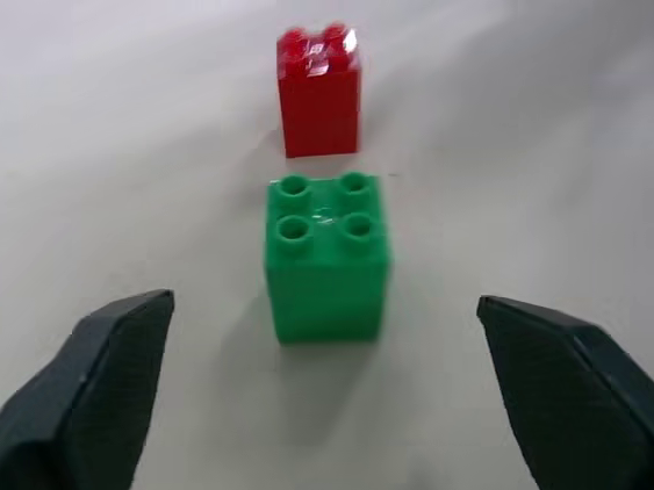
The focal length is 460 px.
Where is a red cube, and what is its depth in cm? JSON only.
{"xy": [318, 94], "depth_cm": 18.6}
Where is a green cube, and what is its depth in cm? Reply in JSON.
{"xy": [327, 261], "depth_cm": 11.9}
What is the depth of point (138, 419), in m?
0.08
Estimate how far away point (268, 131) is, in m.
0.22
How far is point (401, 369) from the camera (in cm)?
13.0
